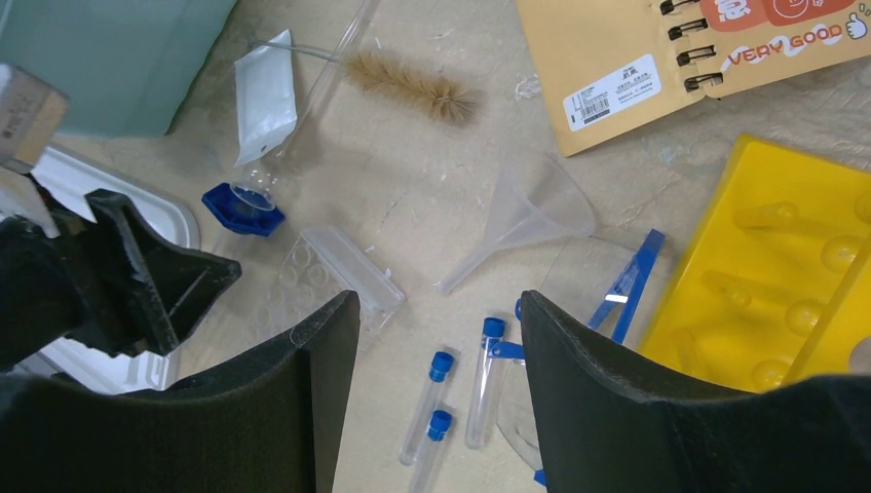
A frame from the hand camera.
| the brush seen at (379, 74) left or right of hand | left |
| the brush seen at (379, 74) depth | 0.30 metres |
| left or right the brown notebook | right |
| fingertip plane to the brown notebook | 0.13 metres |
